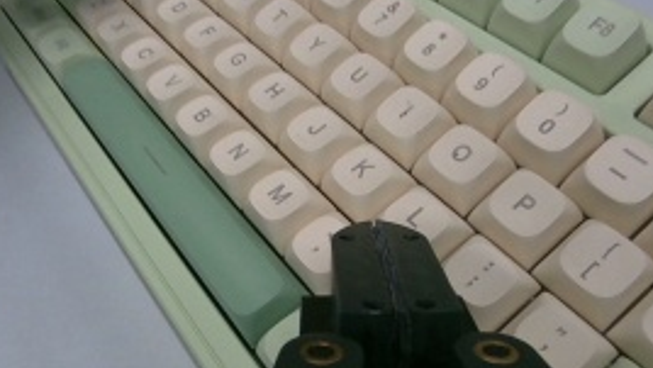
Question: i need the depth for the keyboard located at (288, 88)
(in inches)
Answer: approximately 5.8 in

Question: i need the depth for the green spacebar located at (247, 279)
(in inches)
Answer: approximately 4.8 in

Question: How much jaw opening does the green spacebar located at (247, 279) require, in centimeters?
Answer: approximately 1.7 cm

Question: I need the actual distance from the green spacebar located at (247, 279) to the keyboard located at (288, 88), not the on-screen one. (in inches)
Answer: approximately 2.2 in

